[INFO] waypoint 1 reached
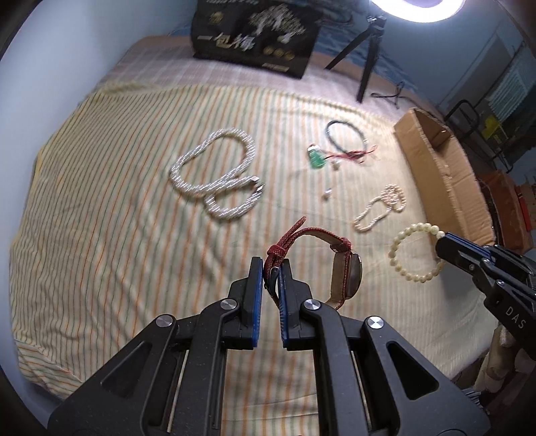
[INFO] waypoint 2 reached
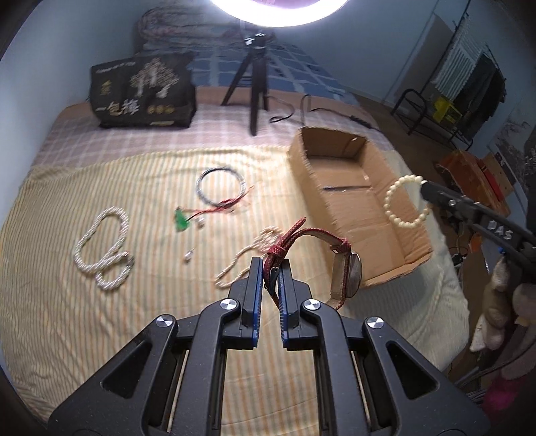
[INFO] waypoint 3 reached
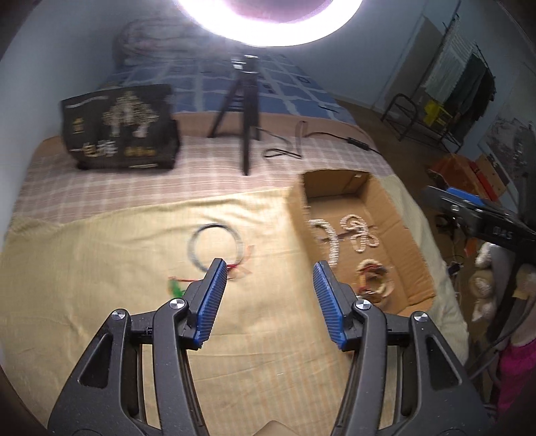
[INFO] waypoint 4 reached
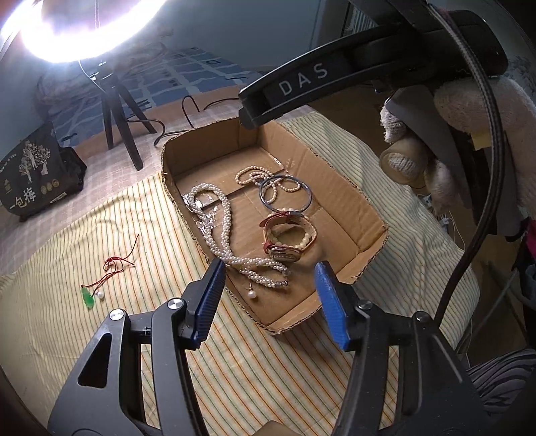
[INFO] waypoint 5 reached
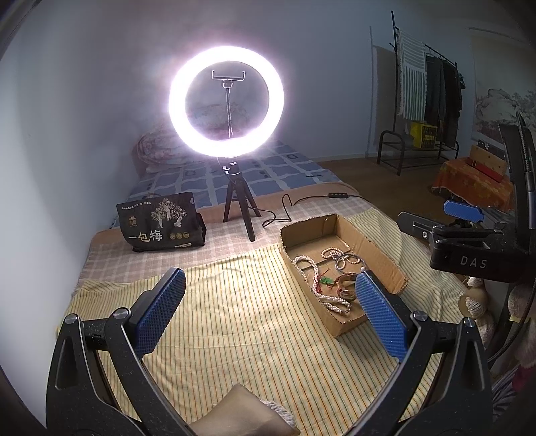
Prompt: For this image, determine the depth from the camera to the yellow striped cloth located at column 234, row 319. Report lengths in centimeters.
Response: 34 centimeters.

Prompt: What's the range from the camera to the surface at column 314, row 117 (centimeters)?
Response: 179 centimeters.

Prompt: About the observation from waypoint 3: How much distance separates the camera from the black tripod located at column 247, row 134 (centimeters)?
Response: 33 centimeters.

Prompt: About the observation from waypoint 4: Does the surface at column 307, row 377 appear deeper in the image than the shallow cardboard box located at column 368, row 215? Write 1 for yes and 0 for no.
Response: 0

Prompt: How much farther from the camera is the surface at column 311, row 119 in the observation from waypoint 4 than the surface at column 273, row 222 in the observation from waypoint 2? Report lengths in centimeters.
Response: 13 centimeters.

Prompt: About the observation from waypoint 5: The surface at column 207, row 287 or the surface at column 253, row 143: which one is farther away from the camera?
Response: The surface at column 253, row 143.

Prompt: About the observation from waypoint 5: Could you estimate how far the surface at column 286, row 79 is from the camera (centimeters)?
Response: 153 centimeters.

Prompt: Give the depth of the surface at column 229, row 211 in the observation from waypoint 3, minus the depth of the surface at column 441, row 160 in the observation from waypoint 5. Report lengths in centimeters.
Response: -184 centimeters.

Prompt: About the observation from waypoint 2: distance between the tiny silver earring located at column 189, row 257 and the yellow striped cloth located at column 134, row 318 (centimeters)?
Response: 11 centimeters.

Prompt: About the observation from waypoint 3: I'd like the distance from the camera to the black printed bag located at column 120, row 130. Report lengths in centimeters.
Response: 25 centimeters.

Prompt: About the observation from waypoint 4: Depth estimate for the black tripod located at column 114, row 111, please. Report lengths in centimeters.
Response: 24 centimeters.

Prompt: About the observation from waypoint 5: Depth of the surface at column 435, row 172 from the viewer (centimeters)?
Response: 179 centimeters.

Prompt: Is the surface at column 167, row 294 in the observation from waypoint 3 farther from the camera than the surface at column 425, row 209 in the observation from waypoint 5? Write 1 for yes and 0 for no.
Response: 0

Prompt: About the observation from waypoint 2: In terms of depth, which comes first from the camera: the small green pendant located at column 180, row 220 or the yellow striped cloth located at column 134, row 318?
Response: The yellow striped cloth.

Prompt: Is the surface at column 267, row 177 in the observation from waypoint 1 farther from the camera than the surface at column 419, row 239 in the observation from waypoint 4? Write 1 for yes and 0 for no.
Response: 0

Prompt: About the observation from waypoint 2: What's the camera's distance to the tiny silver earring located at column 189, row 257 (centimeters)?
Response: 23 centimeters.

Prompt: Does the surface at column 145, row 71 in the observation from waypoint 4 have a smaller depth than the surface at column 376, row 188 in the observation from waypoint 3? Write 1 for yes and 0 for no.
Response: 0

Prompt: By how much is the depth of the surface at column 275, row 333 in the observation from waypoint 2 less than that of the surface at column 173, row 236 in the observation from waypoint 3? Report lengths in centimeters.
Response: 5 centimeters.

